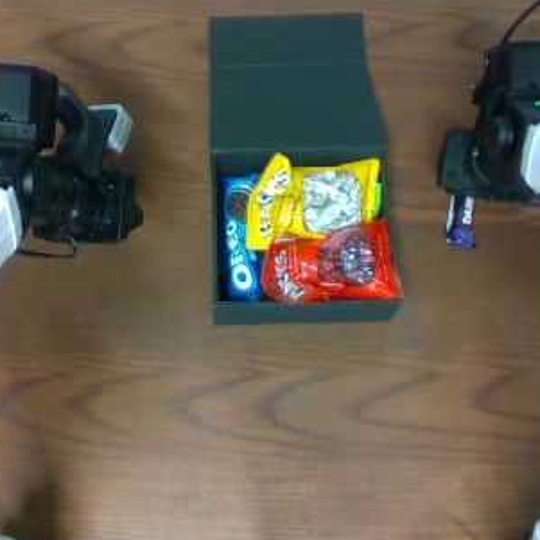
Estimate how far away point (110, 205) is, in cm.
74.2
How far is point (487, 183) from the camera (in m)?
0.86
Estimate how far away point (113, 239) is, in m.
0.74
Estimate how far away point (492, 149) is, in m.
0.74
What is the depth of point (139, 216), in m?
0.84
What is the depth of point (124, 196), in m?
0.74
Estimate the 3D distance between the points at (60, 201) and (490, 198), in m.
0.47
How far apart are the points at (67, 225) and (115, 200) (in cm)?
4.9
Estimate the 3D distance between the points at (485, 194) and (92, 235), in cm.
42.6
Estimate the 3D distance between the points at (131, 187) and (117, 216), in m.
0.03
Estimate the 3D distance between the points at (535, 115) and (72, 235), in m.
0.42
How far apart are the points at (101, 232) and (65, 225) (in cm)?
3.6
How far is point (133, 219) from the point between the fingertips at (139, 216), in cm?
2.2
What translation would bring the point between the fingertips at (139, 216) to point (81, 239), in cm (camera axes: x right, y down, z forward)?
-4.3, 2.8, -8.2
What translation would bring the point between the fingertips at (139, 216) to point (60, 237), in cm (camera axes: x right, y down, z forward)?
-6.5, 2.5, -7.2
